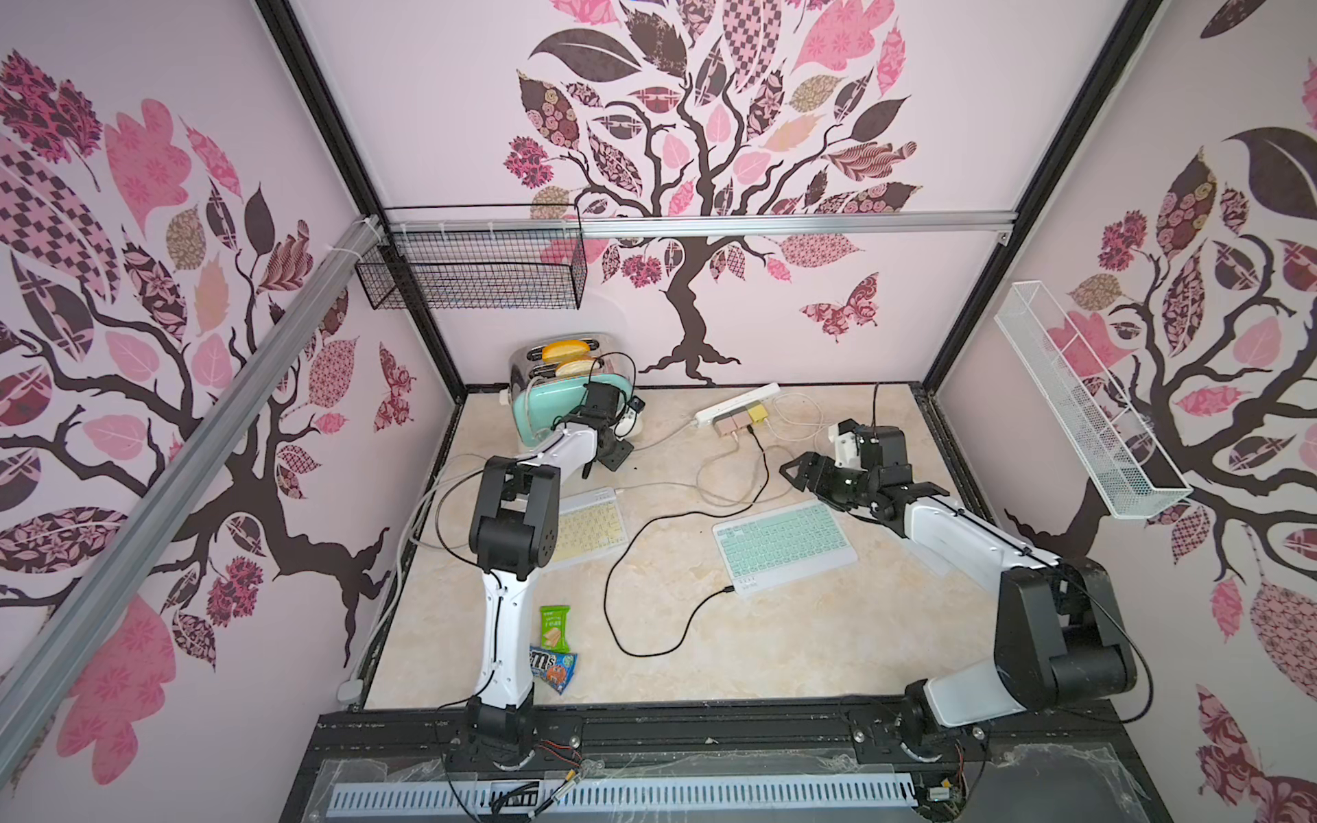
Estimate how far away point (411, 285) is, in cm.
101.3
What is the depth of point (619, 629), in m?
0.862
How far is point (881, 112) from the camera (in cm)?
81.5
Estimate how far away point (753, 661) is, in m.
0.830
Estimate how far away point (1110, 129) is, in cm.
78.3
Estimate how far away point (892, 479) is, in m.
0.712
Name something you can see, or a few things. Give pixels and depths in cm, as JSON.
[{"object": "white power strip", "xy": [704, 419], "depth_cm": 113.0}, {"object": "black charging cable", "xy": [756, 440], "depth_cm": 113.0}, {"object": "pink charger adapter", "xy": [727, 426], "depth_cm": 113.1}, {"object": "black wire basket", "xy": [516, 256], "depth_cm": 95.7}, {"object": "green snack packet", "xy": [555, 622], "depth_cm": 86.0}, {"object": "yellow bread slice", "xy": [563, 350], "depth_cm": 103.1}]
